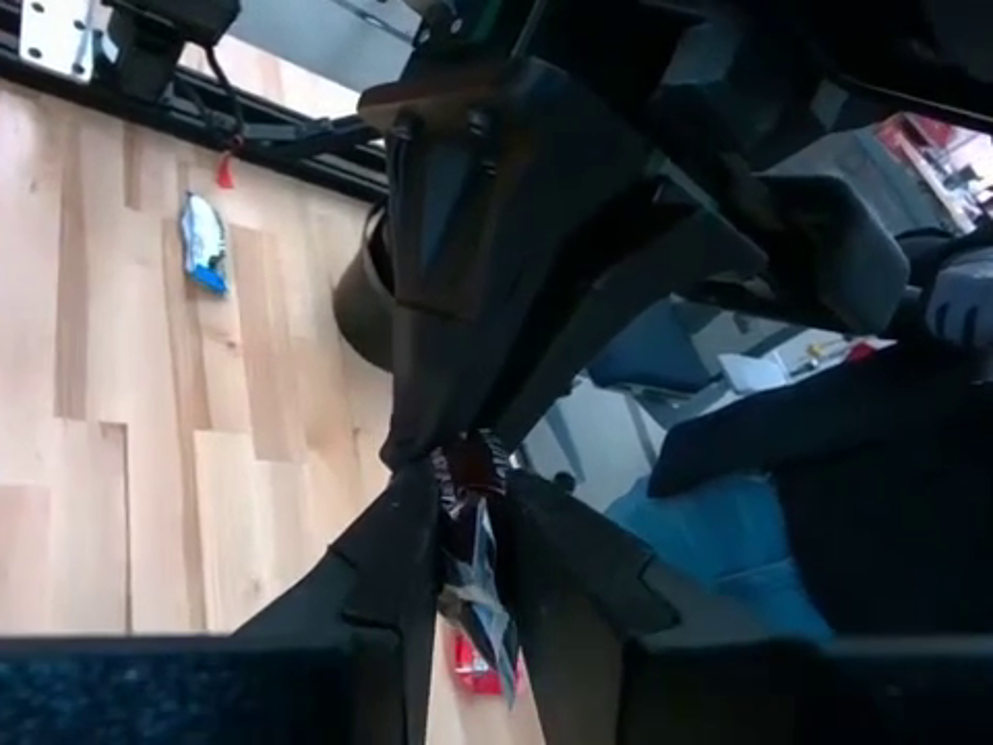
[request] Check whether the bar seen at (472, 557) sits less than 4 centimeters away from the jaw tips.
[reply] yes
